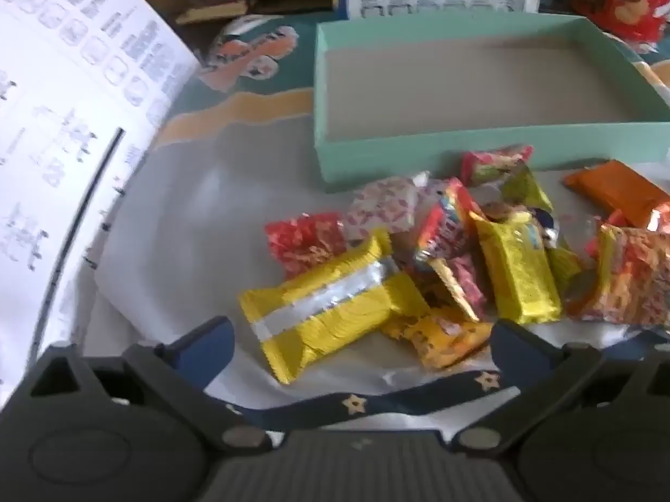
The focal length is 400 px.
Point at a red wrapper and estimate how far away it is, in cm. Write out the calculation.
Location: (306, 241)
Edges: (270, 253), (343, 233)
Apparent size = sqrt((343 - 270)^2 + (253 - 233)^2) = 76 px
True size ≈ 5.9 cm
Depth = focal length * true size / apparent size = 400 * 5.9 / 76 = 31.1 cm
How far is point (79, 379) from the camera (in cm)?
6.5
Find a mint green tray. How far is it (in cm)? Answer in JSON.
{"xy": [405, 94], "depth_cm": 44.5}
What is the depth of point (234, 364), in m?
0.277
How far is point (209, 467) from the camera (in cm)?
5.2
